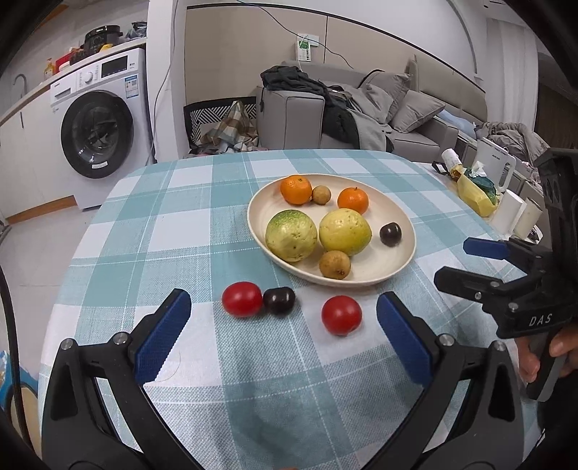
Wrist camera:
The surface at (313, 87) vs the surface at (342, 72): is the first one nearer the camera? Format: JSON
Answer:
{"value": true}
The surface at (263, 338) vs the surface at (244, 391): is the first one nearer the camera? Format: JSON
Answer:
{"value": false}
The surface at (351, 102) vs the surface at (199, 278): is the first one nearer the camera? Format: JSON
Answer:
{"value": false}
How far does the surface at (455, 230) lie from the point of view of this shot? Report lengths in meters. No need to be exact. Format: JSON
Answer:
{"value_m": 0.28}
I'd like to know the distance between the surface at (351, 102) and the surface at (342, 72). Report lengths in meters. No need to be exact. Format: JSON
Answer:
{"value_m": 0.52}
